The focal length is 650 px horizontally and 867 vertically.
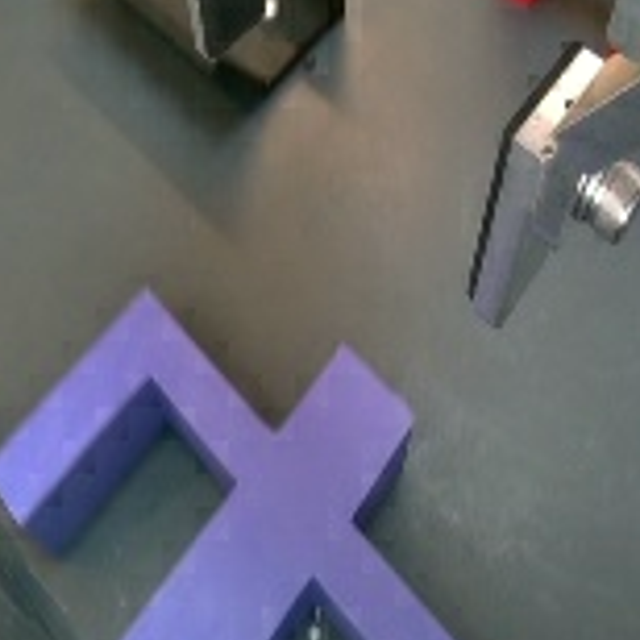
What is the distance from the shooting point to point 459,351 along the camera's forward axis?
249 mm

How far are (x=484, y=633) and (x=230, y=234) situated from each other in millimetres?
148

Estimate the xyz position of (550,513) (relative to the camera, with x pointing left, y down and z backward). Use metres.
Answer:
(-0.079, 0.050, -0.225)

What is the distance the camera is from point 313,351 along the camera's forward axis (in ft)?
0.819

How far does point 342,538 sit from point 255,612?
0.096ft

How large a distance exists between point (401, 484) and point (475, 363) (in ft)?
0.153

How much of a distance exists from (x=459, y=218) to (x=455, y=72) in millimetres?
65

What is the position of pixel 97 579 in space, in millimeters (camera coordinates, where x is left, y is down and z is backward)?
(74, 65, -219)

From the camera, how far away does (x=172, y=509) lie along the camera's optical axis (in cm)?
22.8

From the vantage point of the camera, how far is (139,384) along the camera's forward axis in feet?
0.698

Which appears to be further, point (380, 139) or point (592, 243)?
point (380, 139)

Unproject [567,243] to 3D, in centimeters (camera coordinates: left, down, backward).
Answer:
(-10.2, -2.4, -26.7)

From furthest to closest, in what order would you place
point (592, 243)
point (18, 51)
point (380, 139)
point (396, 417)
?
point (18, 51) → point (380, 139) → point (592, 243) → point (396, 417)

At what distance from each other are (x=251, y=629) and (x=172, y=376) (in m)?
0.066

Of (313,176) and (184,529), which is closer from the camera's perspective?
(184,529)

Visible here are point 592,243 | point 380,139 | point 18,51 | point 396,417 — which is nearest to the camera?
point 396,417

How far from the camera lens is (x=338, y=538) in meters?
0.193

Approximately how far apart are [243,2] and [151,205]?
0.130 meters

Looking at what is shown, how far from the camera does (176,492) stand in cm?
23.0

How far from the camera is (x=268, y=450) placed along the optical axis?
20.3 centimetres

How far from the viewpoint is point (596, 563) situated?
21.8 cm

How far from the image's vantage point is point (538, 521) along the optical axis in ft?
0.734

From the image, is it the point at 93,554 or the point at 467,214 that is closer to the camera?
the point at 93,554
